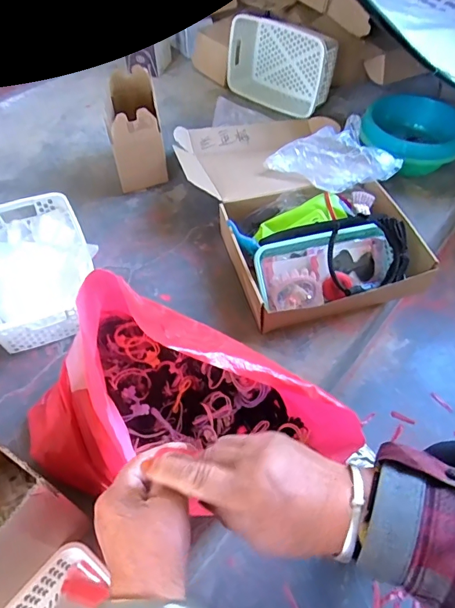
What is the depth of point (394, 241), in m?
0.729
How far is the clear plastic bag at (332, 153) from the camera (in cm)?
91.1
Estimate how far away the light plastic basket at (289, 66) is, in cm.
123.4
